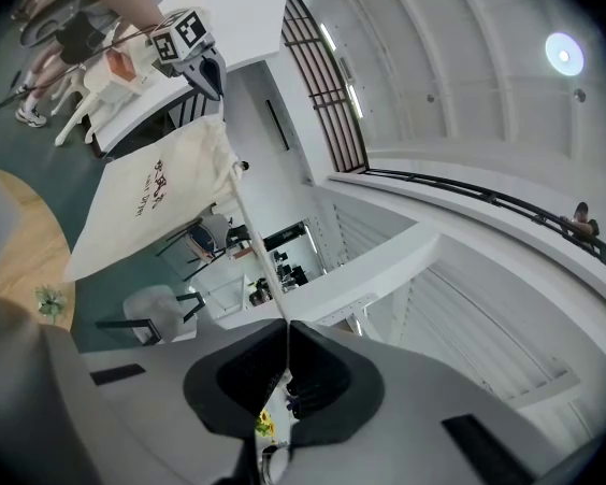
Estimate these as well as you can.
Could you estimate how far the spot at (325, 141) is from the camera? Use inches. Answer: 107.9
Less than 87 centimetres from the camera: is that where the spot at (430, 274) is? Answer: No
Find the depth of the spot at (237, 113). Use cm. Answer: 289.3
